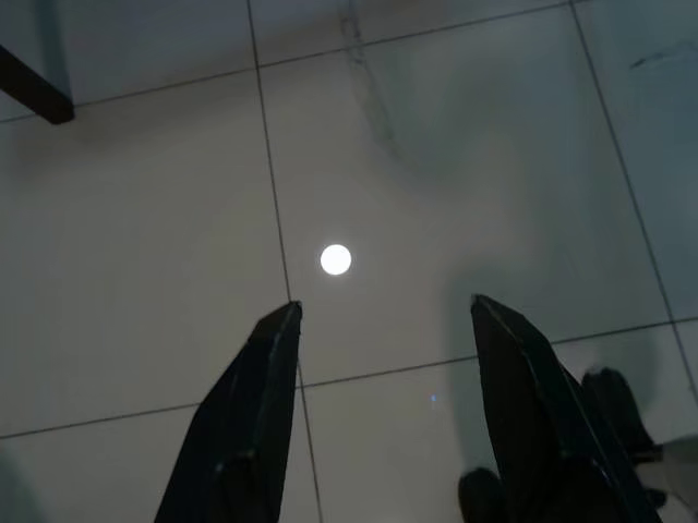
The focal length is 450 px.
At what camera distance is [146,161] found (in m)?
0.806

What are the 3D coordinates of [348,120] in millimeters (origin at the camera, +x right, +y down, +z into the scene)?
(-2, -250, 766)

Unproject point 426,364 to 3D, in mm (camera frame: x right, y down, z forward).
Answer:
(118, 152, 677)

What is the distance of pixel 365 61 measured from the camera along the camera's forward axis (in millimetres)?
785

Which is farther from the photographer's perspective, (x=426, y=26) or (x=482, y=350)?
(x=426, y=26)

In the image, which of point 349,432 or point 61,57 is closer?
point 349,432

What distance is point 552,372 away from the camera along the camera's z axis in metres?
0.079

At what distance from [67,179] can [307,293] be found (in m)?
0.509

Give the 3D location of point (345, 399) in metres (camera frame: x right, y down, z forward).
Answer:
(-0.007, 0.205, 0.679)

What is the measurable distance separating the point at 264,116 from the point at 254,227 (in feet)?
0.671

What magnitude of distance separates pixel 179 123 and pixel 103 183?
178 mm

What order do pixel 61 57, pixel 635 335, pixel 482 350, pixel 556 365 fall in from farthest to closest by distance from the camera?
pixel 61 57, pixel 635 335, pixel 482 350, pixel 556 365

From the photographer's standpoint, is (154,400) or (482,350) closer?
(482,350)

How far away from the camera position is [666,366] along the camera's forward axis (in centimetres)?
64.5

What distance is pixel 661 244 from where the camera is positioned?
2.223ft

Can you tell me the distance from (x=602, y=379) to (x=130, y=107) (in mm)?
922

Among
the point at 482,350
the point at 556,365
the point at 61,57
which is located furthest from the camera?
the point at 61,57

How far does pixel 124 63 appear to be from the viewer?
2.754 ft

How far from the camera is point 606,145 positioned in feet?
2.359

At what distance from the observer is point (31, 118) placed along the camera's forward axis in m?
0.840

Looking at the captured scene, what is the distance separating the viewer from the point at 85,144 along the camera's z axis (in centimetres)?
82.5

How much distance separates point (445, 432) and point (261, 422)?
25.37 inches

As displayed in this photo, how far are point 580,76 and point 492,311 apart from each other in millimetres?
802
